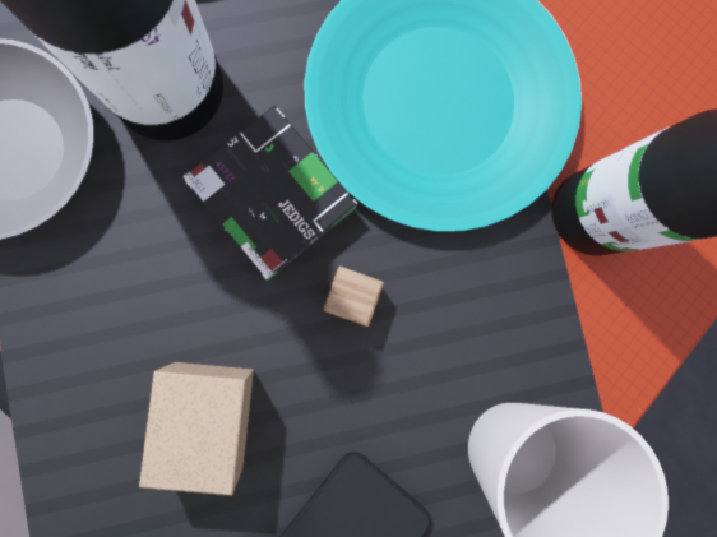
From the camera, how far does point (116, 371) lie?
40.9cm

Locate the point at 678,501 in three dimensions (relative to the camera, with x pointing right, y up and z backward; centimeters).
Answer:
(59.6, -43.4, -124.0)

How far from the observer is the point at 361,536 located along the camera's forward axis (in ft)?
1.337

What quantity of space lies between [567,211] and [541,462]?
163mm

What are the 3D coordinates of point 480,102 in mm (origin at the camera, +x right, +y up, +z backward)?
(84, 114, -433)

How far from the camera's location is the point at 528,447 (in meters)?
0.423

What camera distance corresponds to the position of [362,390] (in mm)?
421

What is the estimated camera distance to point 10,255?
40.7 centimetres

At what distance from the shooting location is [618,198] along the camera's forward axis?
0.345 m

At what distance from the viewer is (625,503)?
0.350 metres

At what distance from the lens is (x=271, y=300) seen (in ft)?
1.374

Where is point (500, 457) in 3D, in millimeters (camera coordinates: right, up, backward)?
(71, -94, -328)

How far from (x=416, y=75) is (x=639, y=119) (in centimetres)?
16.1

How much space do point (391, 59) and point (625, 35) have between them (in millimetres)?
171

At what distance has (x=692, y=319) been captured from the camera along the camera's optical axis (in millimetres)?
442
